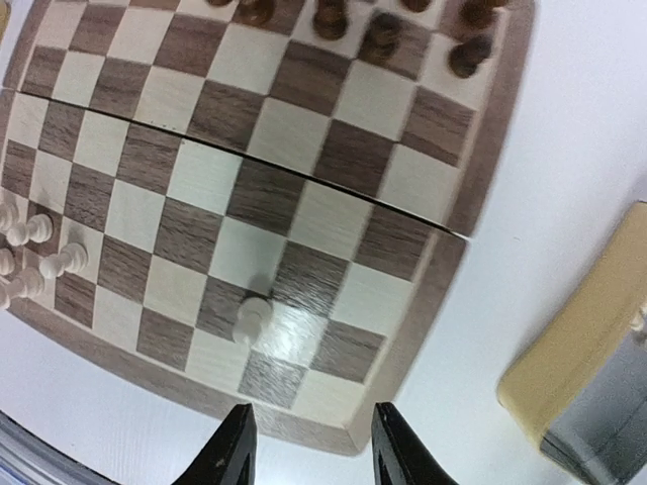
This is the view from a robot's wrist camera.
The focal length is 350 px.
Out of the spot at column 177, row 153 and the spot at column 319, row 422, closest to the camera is the spot at column 177, row 153.
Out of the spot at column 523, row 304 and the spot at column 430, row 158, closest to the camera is the spot at column 430, row 158.
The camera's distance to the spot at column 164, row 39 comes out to 138 mm.
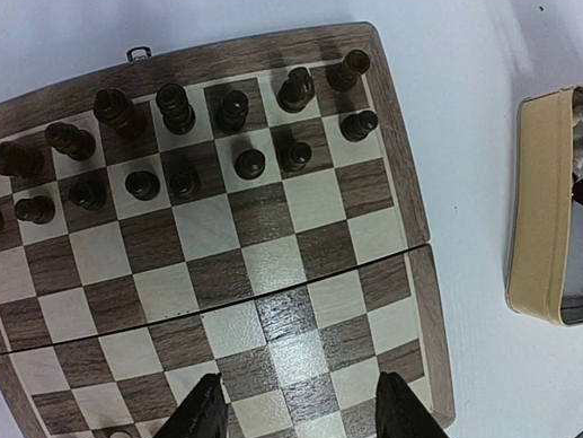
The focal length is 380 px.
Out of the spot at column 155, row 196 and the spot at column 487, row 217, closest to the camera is the spot at column 155, row 196.
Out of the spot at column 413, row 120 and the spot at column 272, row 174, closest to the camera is the spot at column 272, row 174.
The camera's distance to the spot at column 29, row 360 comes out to 183 mm.
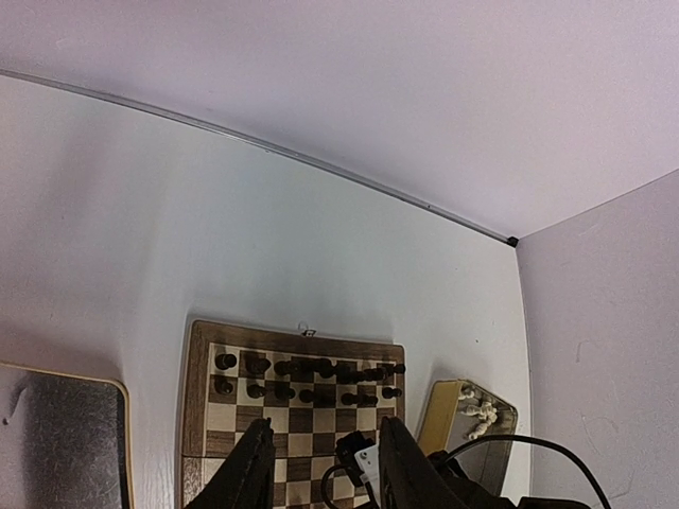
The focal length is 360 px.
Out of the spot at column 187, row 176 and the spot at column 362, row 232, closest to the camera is the spot at column 187, row 176.
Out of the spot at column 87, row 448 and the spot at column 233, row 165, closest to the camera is the spot at column 87, row 448.
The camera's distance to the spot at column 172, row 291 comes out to 375 mm.
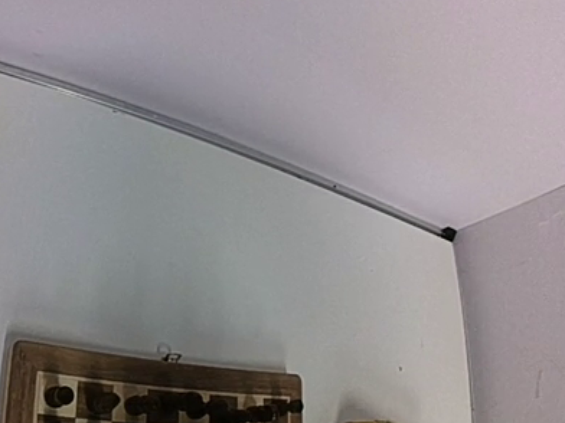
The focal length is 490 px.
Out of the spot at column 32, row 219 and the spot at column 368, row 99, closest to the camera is the spot at column 32, row 219.
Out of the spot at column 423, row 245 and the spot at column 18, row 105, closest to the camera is the spot at column 18, row 105.
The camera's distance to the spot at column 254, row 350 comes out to 494 mm.
